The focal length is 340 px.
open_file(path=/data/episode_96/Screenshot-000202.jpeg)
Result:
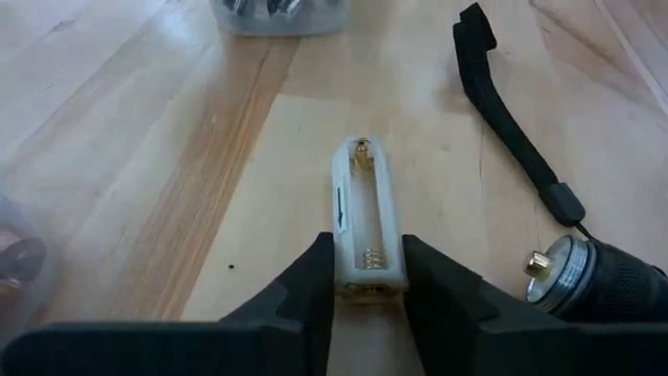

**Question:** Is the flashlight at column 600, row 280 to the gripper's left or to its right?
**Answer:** Right

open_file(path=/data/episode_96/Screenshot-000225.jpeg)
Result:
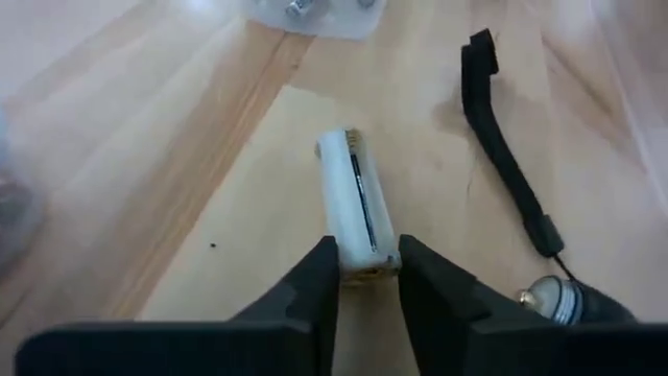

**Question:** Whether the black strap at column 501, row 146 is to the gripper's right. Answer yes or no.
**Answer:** Yes

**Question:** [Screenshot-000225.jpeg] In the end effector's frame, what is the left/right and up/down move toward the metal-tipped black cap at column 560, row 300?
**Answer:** Right 2 inches, then down 0 inches

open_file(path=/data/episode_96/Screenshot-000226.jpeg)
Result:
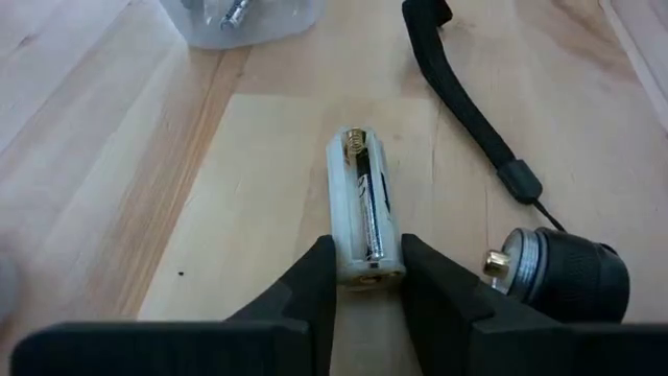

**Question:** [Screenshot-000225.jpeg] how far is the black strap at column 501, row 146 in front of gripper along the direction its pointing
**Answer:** About 2 inches

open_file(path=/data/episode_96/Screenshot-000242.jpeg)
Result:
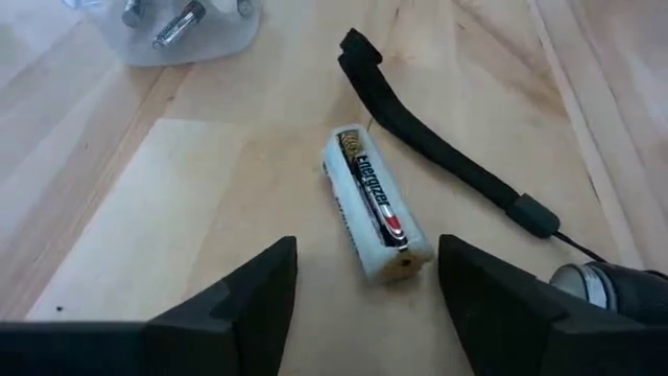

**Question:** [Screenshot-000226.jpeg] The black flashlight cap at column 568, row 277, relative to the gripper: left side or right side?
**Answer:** Right

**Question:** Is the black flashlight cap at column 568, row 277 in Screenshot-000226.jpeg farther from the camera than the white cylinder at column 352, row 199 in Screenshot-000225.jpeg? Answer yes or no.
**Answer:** No

